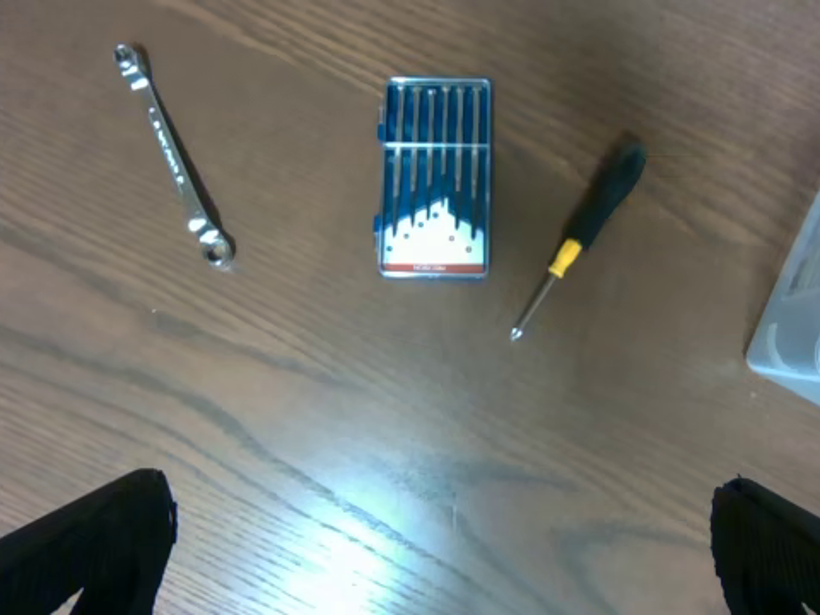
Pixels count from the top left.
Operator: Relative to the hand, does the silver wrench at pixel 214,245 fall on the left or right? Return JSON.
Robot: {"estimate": "left"}
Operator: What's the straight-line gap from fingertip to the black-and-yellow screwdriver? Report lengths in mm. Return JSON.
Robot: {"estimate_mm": 314}
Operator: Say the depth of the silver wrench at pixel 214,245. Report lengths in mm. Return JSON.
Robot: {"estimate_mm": 363}
